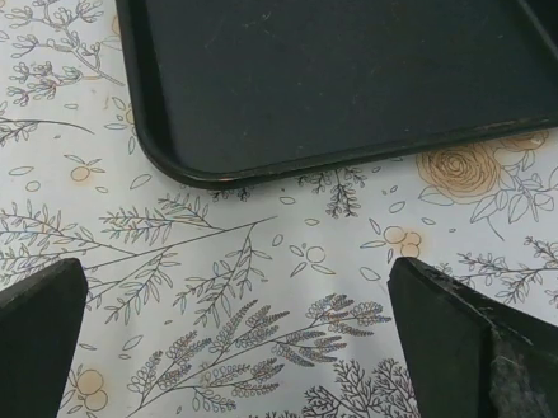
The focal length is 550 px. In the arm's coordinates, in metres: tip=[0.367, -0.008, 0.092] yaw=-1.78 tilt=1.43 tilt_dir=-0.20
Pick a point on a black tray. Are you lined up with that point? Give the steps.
Black tray: pixel (359, 26)
Going straight down, the gripper lands at: (243, 356)
Offset right in the picture ≈ 0.065 m
Offset up in the picture ≈ 0.180 m
Picture right, in the arm's axes = (cos(yaw), sin(yaw)) = (cos(-1.78), sin(-1.78)) = (-0.208, -0.978)
Picture up, in the arm's axes = (-sin(yaw), cos(yaw)) = (0.978, -0.208)
Move = offset right × picture right + offset up × picture up = 0.065 × (-0.208, -0.978) + 0.180 × (0.978, -0.208) = (0.163, -0.101) m
New position = tip + move = (0.367, -0.008) + (0.163, -0.101) = (0.530, -0.109) m
Distance to move = √(0.163² + (-0.101)²) = 0.192 m
Lined up (within 0.02 m)? 0.192 ≥ 0.02, so no
